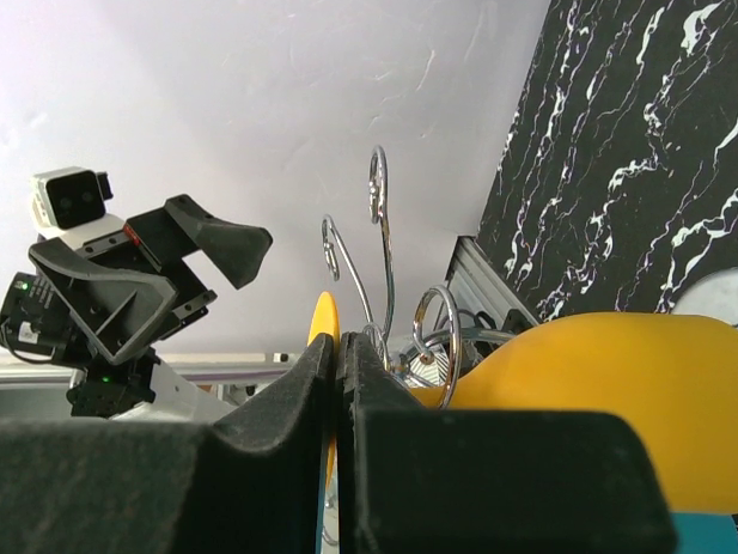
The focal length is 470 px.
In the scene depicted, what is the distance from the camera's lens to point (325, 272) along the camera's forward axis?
2.754 ft

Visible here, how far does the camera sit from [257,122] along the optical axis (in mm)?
677

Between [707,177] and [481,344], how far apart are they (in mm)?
304

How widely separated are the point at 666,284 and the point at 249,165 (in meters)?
0.56

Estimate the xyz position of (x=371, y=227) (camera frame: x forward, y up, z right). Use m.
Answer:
(0.810, 0.084, 0.004)

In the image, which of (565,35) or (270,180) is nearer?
(565,35)

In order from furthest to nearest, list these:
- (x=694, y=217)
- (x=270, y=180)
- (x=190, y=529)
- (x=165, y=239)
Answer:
(x=270, y=180) → (x=694, y=217) → (x=165, y=239) → (x=190, y=529)

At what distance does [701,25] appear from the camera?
43.3 cm

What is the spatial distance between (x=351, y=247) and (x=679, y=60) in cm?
52.0

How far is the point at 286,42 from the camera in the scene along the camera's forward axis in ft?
2.07

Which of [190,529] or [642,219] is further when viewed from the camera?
[642,219]

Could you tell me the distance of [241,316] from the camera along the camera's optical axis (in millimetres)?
853

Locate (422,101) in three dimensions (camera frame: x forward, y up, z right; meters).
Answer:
(0.711, 0.264, 0.081)

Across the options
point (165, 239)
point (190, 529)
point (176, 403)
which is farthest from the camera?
point (176, 403)

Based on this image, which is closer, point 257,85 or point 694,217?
point 694,217

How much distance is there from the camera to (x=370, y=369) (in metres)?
0.11

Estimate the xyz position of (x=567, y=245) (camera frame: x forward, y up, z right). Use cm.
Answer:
(59.1, 3.9, 24.9)

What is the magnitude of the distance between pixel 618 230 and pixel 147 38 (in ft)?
2.01

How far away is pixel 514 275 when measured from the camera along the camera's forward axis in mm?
700

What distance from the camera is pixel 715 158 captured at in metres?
0.41

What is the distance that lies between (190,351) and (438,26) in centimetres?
68.3

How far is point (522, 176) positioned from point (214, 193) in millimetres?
462

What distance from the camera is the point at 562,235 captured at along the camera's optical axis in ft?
1.97
